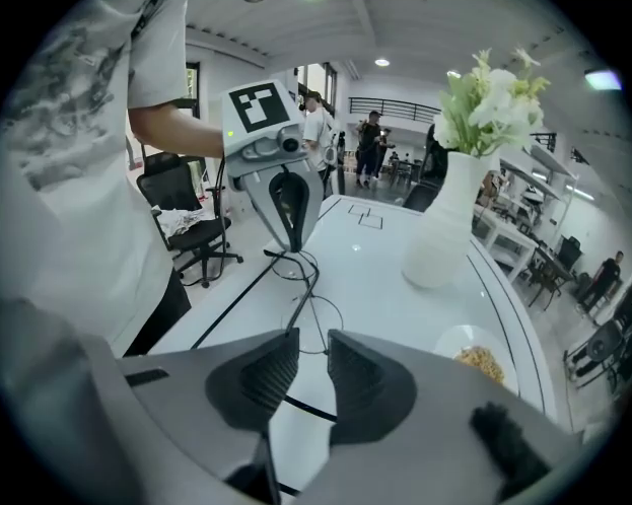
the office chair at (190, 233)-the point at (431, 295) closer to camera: the point at (431, 295)
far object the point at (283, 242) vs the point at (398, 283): the point at (398, 283)
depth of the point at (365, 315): 18.9 cm
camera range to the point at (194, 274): 118.2 cm
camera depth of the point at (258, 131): 12.4 cm
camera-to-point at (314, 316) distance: 18.7 cm
